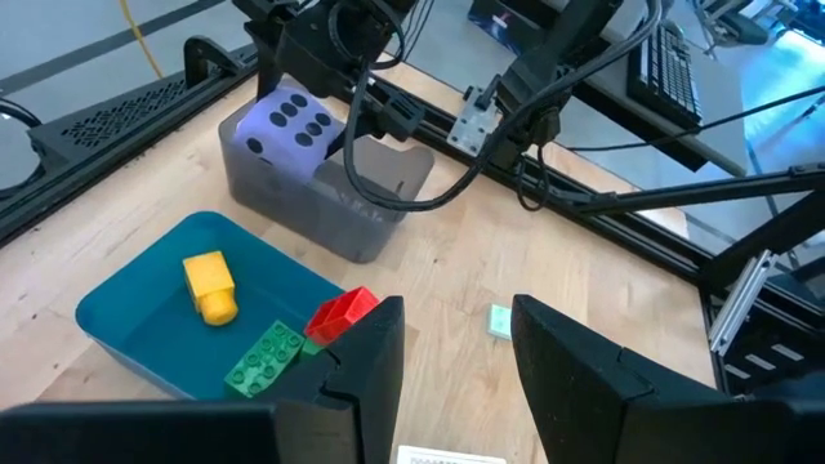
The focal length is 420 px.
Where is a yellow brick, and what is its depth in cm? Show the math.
Location: (210, 286)
Edges: (201, 254), (224, 324)
Span in the image = sqrt((224 - 201)^2 + (324 - 254)^2) = 74 px
Physical span ≈ 6.2 cm
Depth = focal length * physical span / span in the image = 420 * 6.2 / 74 = 35.2 cm
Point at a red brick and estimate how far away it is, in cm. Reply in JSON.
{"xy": [343, 313], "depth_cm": 30.6}
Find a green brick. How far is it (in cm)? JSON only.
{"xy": [266, 358], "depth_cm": 33.5}
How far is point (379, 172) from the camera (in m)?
0.50
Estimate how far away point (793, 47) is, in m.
4.09
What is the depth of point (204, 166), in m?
0.45
